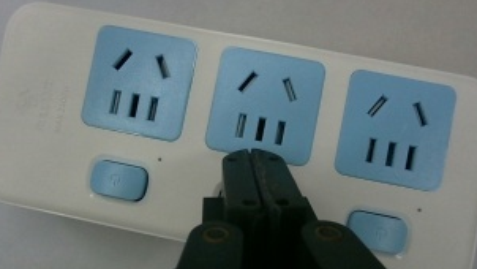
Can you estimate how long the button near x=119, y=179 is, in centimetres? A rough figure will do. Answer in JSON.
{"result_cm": 2}
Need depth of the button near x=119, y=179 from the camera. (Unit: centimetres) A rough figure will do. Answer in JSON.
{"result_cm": 11}
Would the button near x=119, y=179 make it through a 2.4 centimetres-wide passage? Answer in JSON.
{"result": true}
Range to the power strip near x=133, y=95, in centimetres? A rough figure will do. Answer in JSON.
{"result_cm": 12}
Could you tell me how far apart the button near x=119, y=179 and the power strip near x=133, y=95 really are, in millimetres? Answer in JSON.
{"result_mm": 28}
